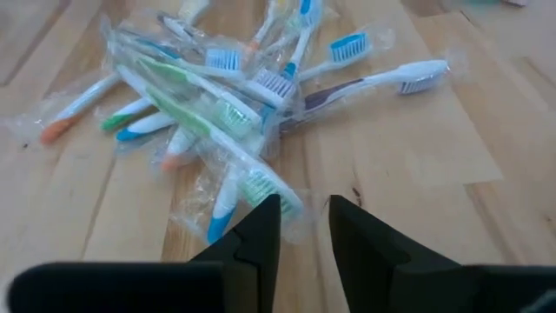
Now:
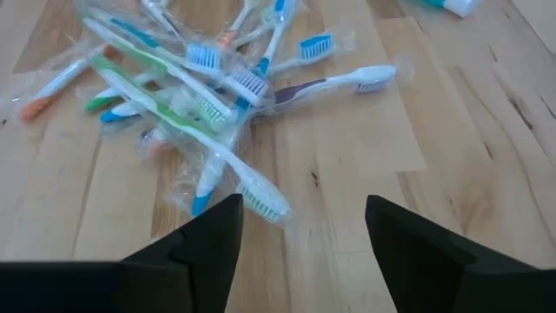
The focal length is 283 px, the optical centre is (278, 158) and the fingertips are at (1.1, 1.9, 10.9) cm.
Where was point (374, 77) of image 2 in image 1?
[422, 73]
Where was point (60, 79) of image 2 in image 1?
[81, 100]
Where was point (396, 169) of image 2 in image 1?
[463, 181]
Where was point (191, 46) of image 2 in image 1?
[211, 50]
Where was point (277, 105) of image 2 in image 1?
[307, 111]
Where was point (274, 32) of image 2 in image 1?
[301, 36]
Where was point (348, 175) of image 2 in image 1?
[400, 189]
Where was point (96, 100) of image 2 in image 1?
[114, 118]
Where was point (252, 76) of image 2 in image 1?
[277, 78]
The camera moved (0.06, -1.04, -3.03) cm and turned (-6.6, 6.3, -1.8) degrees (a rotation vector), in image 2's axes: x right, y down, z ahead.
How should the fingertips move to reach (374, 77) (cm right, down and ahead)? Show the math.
Same point in image 1: (422, 73)
Lens distortion: small
Corrected for the turn = (422, 73) rotated by (6.6, -6.3, 1.8) degrees = (393, 45)
Parallax in y = 45 - 77 = -32 px
Pixels from centre = 45 - 158 = -113 px
Depth = (focal length · move down - pixels from centre · move ahead) / parallax = (283 · (-1.04) - (-113) · (-3.03)) / (-32) = (-294.32 - 342.39) / (-32) = -636.71 / (-32) = 19.9 cm
Right of the camera = (x - centre x) · depth / focal length = (374 - 278) · 19.9 / 283 = 6.8 cm
Down from the camera = (y - centre y) · depth / focal length = (77 - 158) · 19.9 / 283 = -5.7 cm
From the fingertips = (right, down, depth) - fingertips = (6.8, -5.7, 19.9) - (1.1, 1.9, 10.9) = (5.7, -7.6, 9.0) cm
If I closed now, would that point be between the fingertips? no
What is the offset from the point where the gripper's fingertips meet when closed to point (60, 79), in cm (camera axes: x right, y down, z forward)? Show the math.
Same point in image 1: (81, 100)
Lens distortion: small
Corrected for the turn = (81, 100) rotated by (6.6, -6.3, 1.8) degrees = (25, 50)
Parallax in x = 25 - 60 = -35 px
Pixels from centre = 25 - 278 = -253 px
Depth = (focal length · move right - pixels from centre · move ahead) / parallax = (283 · 0.06 - (-253) · (-3.03)) / (-35) = (16.98 - 766.59) / (-35) = -749.61 / (-35) = 21.4 cm
Right of the camera ≈ -16.7 cm
Down from the camera ≈ -6.0 cm
From the fingertips = (right, down, depth) - fingertips = (-16.7, -6.0, 21.4) - (1.1, 1.9, 10.9) = (-17.8, -7.9, 10.5) cm
If I closed now, would that point be between the fingertips? no
